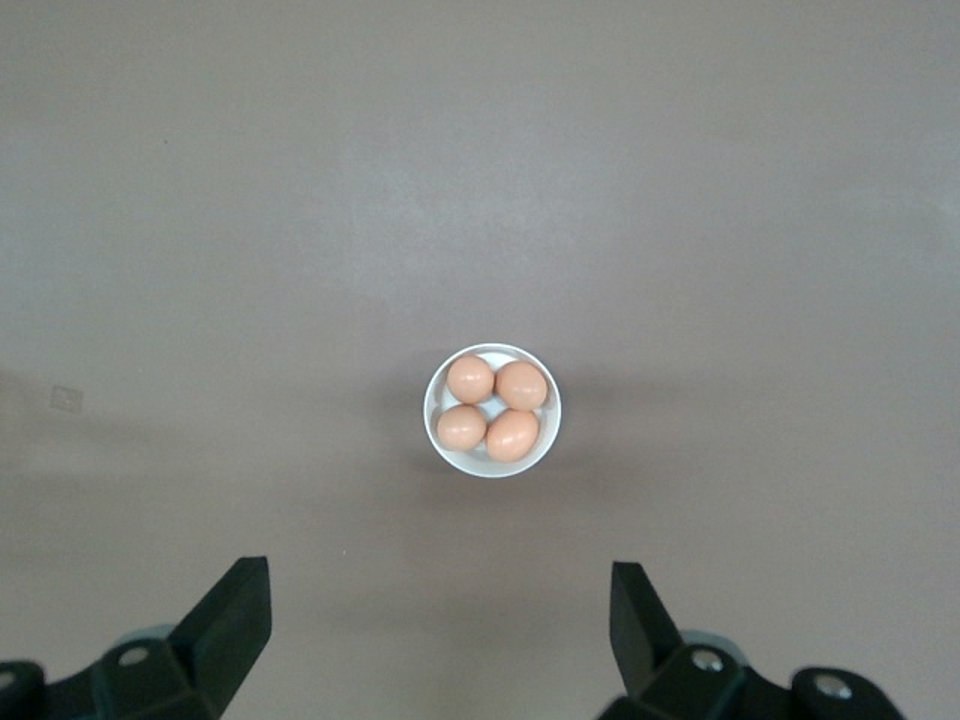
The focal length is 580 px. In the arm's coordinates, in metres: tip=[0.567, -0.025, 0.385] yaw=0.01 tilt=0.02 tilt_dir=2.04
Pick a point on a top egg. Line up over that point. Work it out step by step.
Top egg: pixel (468, 375)
Spot straight below the gripper: (471, 393)
Error right in the picture ≈ -0.002 m
Error up in the picture ≈ 0.016 m
Picture right, in the arm's axes = (cos(yaw), sin(yaw)) = (cos(0.01), sin(0.01)) = (1.000, 0.010)
Picture up, in the arm's axes = (-sin(yaw), cos(yaw)) = (-0.010, 1.000)
Move = error right · picture right + error up · picture up = -0.002 · (1.000, 0.010) + 0.016 · (-0.010, 1.000) = (-0.002, 0.016) m
Target = tip + move = (0.567, -0.025) + (-0.002, 0.016) = (0.565, -0.009) m
Distance to move = √((-0.002)² + 0.016²) = 0.016 m
Lined up before moving (within 0.02 m)? 0.016 < 0.02, so yes
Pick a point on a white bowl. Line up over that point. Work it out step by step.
White bowl: pixel (474, 464)
Spot straight below the gripper: (471, 393)
Error right in the picture ≈ 0.001 m
Error up in the picture ≈ -0.066 m
Picture right, in the arm's axes = (cos(yaw), sin(yaw)) = (cos(0.01), sin(0.01)) = (1.000, 0.010)
Picture up, in the arm's axes = (-sin(yaw), cos(yaw)) = (-0.010, 1.000)
Move = error right · picture right + error up · picture up = 0.001 · (1.000, 0.010) + (-0.066) · (-0.010, 1.000) = (0.002, -0.066) m
Target = tip + move = (0.567, -0.025) + (0.002, -0.066) = (0.569, -0.091) m
Distance to move = √(0.002² + (-0.066)²) = 0.066 m
Lined up before moving (within 0.02 m)? 0.066 ≥ 0.02, so no
